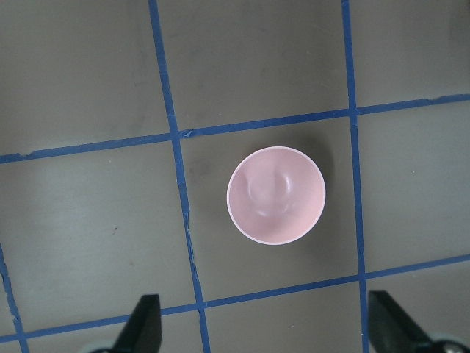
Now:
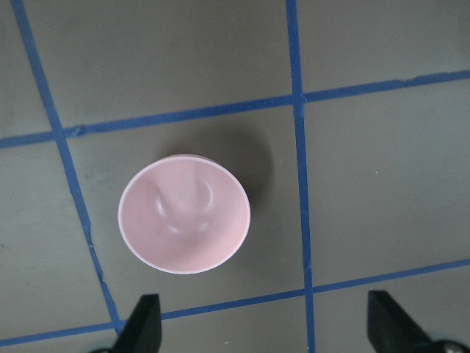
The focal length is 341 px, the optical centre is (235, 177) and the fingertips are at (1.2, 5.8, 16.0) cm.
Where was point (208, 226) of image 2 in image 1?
[284, 211]
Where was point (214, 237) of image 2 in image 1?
[289, 220]
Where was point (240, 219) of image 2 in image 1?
[314, 204]
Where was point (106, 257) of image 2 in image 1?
[198, 240]
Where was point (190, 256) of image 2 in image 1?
[273, 233]
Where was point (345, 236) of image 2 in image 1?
[391, 227]
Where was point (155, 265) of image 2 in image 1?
[250, 236]
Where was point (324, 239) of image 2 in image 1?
[374, 229]
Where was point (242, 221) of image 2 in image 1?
[317, 205]
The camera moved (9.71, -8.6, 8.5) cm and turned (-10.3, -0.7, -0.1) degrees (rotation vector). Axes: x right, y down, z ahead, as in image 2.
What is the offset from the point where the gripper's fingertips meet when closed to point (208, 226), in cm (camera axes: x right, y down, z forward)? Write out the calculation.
In image 1: (284, 211)
Lens distortion: small
With the camera's turn undone = (284, 211) rotated by (10.3, 0.7, 0.1) degrees = (288, 150)
Disparity in x = 288 − 208 = 80 px
Pixels from centre = 288 − 235 = 53 px
Depth = (focal length × move right − pixels from centre × move ahead) ÷ disparity = (341 × 9.71 − 53 × 8.5) ÷ 80 = (3311.11 − 450.5) ÷ 80 = 2860.61 ÷ 80 = 35.8 cm
Right of the camera = (x − centre x) × depth ÷ focal length = (208 − 235) × 35.8 ÷ 341 = -2.8 cm
Down from the camera = (y − centre y) × depth ÷ focal length = (226 − 177) × 35.8 ÷ 341 = 5.1 cm
From the fingertips = (right, down, depth) − fingertips = (-2.8, 5.1, 35.8) − (1.2, 5.8, 16.0) = (-4.0, -0.7, 19.8) cm
Between the fingers? no
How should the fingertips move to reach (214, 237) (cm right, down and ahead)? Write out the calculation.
In image 1: (289, 220)
Lens distortion: small
With the camera's turn undone = (289, 220) rotated by (10.3, 0.7, 0.1) degrees = (293, 159)
Disparity in x = 293 − 214 = 79 px
Pixels from centre = 293 − 235 = 58 px
Depth = (focal length × move right − pixels from centre × move ahead) ÷ disparity = (341 × 9.71 − 58 × 8.5) ÷ 79 = (3311.11 − 493) ÷ 79 = 2818.11 ÷ 79 = 35.7 cm
Right of the camera = (x − centre x) × depth ÷ focal length = (214 − 235) × 35.7 ÷ 341 = -2.2 cm
Down from the camera = (y − centre y) × depth ÷ focal length = (237 − 177) × 35.7 ÷ 341 = 6.3 cm
From the fingertips = (right, down, depth) − fingertips = (-2.2, 6.3, 35.7) − (1.2, 5.8, 16.0) = (-3.4, 0.5, 19.7) cm
Between the fingers? no
